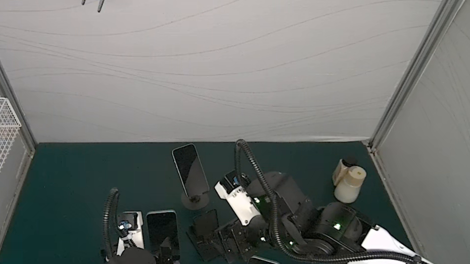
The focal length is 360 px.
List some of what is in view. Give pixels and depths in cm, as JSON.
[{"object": "black phone", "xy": [189, 162], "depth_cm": 103.9}, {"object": "black round stand back", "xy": [191, 202], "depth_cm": 110.1}, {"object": "white salt shaker beige cap", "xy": [348, 191], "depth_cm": 106.3}]
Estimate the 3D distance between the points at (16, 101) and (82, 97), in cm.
20.3
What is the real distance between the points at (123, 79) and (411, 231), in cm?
97.2
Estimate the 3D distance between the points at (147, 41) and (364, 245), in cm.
76.6
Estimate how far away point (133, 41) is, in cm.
97.4
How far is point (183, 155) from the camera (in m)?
1.012
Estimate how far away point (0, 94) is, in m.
1.076
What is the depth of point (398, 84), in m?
1.103
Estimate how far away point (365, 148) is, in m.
1.257
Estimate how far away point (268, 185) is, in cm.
50.6
